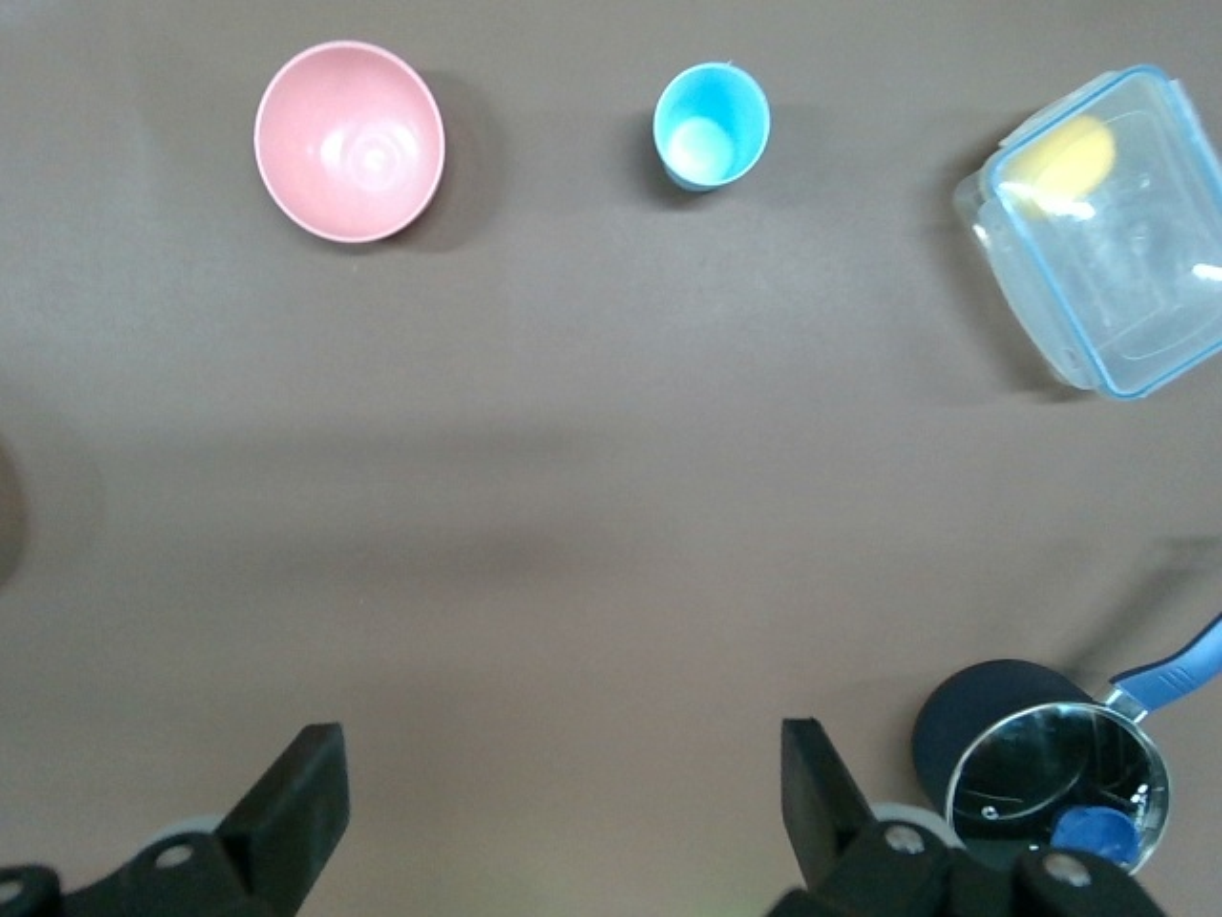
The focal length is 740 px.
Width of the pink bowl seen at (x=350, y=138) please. ~13.4 cm
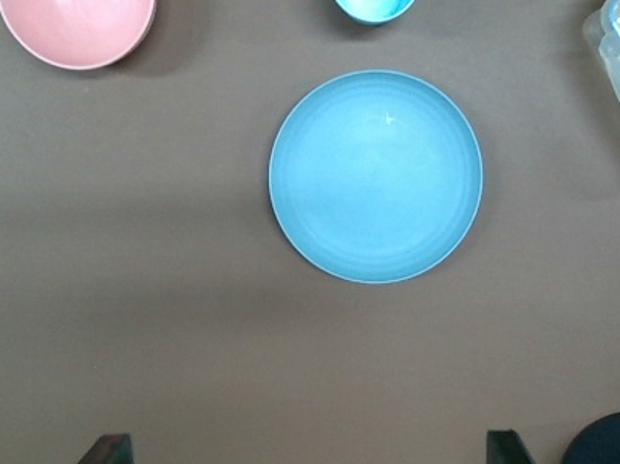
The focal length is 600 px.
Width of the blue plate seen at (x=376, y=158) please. ~20.4 cm
